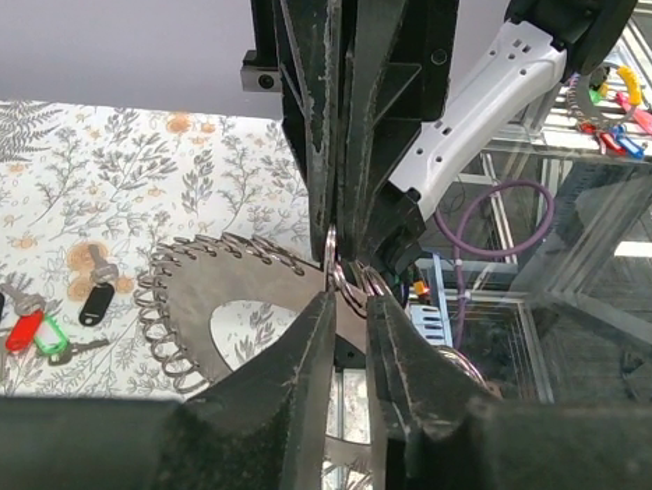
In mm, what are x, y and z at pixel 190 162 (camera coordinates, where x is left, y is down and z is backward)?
(165, -101, -675)

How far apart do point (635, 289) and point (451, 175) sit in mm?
310

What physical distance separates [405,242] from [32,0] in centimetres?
55.5

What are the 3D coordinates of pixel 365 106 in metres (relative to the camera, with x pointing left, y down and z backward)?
(-0.011, -0.037, -0.146)

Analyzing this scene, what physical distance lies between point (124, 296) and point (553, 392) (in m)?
0.433

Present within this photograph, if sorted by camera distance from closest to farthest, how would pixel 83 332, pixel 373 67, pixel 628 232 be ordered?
pixel 373 67
pixel 83 332
pixel 628 232

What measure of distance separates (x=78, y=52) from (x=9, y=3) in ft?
0.291

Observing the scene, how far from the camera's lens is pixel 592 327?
1.879 feet

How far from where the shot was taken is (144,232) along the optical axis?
603 mm

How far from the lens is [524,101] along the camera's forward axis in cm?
47.6

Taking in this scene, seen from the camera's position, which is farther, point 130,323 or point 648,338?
point 648,338

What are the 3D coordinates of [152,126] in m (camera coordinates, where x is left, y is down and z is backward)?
(0.222, -0.153, -0.710)

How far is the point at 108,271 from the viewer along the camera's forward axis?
568mm

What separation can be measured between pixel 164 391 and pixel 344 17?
42.2cm

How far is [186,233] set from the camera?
60.6 cm

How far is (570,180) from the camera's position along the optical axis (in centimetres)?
71.8

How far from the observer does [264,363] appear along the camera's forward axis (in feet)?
0.312

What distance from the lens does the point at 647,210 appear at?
27.43 inches

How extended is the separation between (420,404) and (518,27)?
483 mm

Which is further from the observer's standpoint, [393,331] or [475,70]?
[475,70]

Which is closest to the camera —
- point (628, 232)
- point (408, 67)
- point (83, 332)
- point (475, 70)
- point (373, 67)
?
point (373, 67)

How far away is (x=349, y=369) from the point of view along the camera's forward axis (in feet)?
1.710

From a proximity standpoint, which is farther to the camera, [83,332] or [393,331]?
[83,332]
